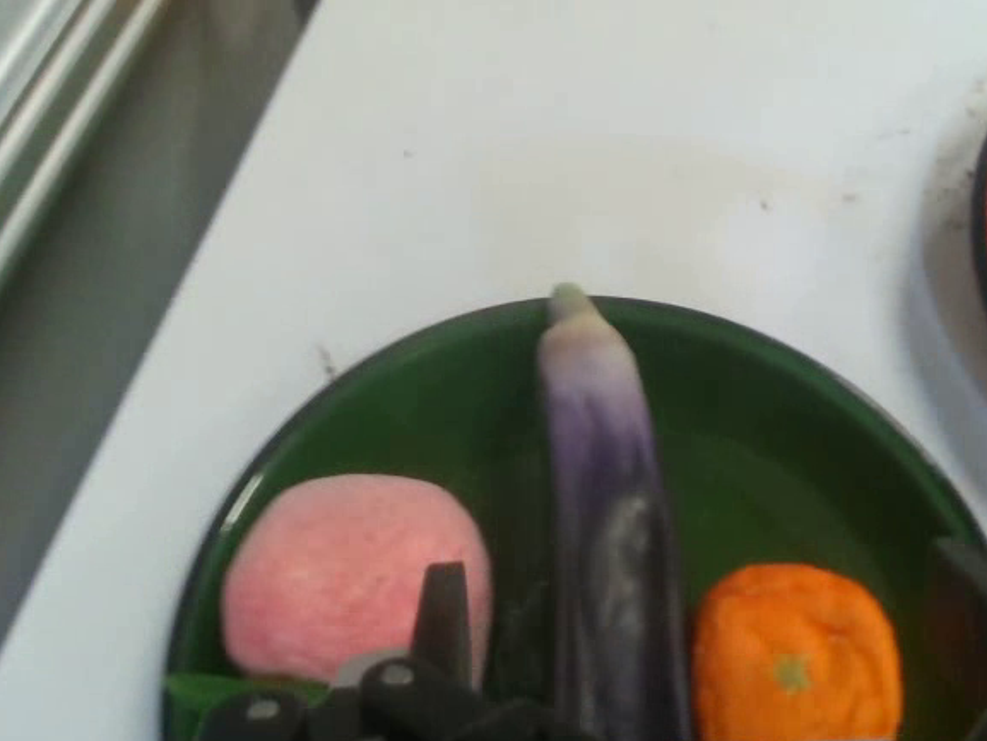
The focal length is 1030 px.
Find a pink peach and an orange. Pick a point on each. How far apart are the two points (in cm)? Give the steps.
Pink peach: pixel (339, 570), depth ≈ 24.3 cm
Orange: pixel (796, 656), depth ≈ 24.5 cm
Difference across the image ≈ 10.9 cm
Depth difference = 24.5 - 24.3 = 0.2 cm
Total distance = √(difference across the image² + depth difference²) = √(10.9² + 0.2²) = 10.9 cm
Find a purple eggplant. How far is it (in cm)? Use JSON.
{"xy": [604, 509], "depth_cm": 26.4}
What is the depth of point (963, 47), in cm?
38.9
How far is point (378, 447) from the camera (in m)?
0.31
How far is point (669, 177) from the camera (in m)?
0.37
